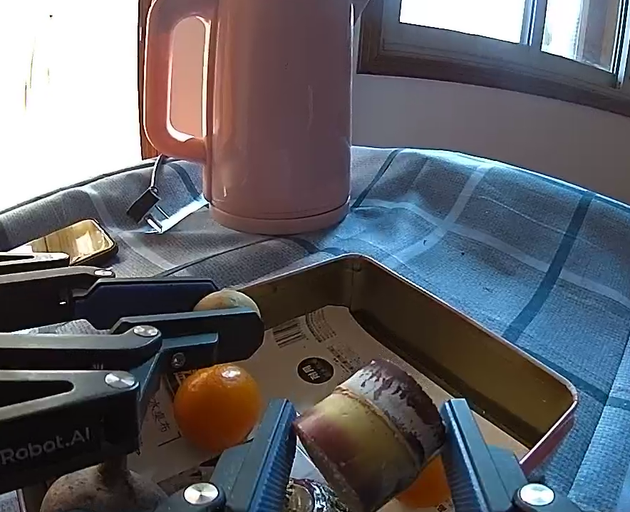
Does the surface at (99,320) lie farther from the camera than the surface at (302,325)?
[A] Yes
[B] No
B
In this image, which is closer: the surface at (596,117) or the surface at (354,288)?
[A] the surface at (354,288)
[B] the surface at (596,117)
A
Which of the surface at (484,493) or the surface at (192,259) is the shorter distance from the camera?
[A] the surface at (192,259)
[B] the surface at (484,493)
B
